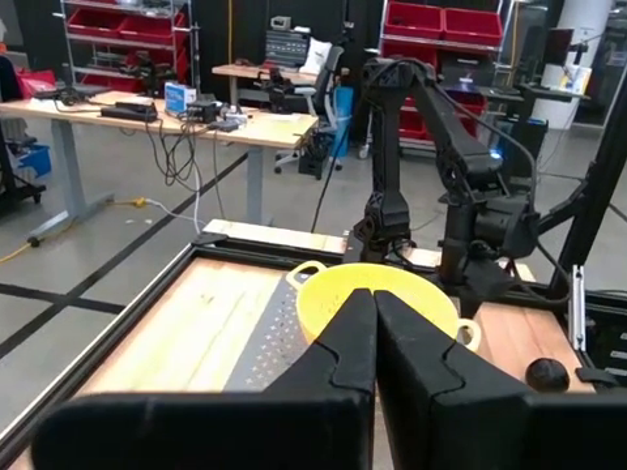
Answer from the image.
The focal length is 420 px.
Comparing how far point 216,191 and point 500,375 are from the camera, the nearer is point 500,375.
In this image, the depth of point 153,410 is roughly 0.036 m.
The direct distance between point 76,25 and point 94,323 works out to 3.994 m.
